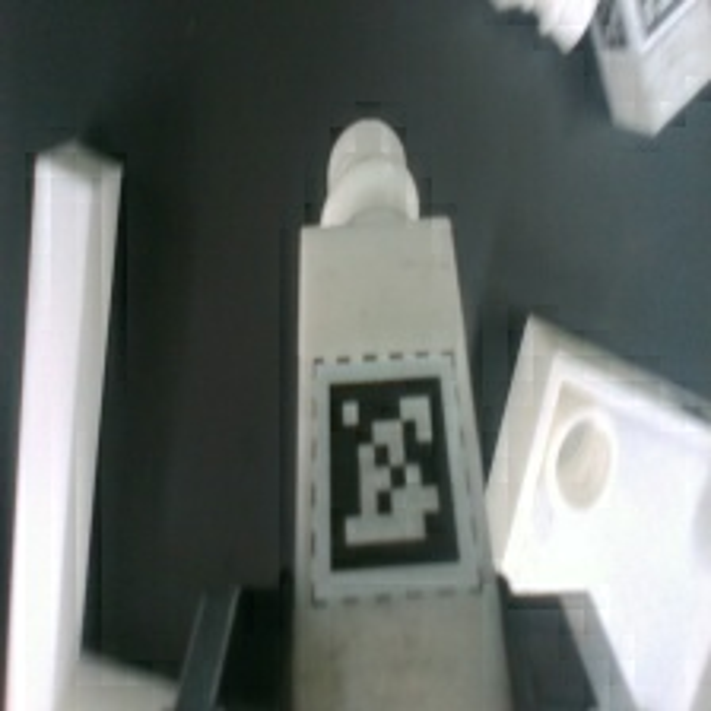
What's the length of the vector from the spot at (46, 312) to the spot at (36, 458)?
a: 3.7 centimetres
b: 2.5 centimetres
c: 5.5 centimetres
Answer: a
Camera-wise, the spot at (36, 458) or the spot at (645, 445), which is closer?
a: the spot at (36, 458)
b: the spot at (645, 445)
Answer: a
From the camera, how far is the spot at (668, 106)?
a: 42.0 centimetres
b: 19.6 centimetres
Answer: b
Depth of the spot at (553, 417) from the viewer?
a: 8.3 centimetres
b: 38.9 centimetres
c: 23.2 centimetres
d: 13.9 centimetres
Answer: c
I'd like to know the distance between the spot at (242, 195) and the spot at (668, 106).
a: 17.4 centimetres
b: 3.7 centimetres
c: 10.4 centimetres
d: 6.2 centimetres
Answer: a
